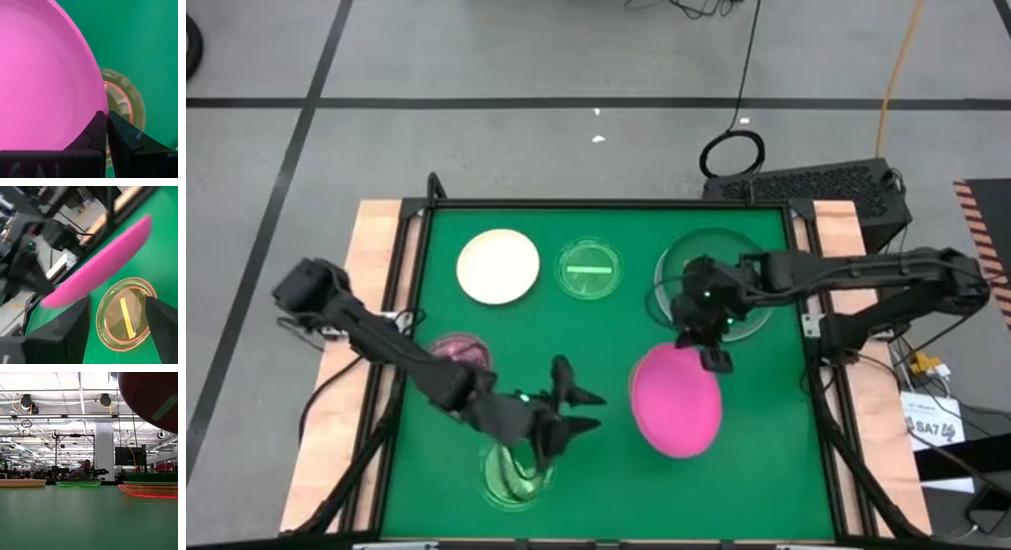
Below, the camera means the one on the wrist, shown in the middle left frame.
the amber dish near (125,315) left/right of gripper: right
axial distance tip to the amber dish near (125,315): 19.0 cm
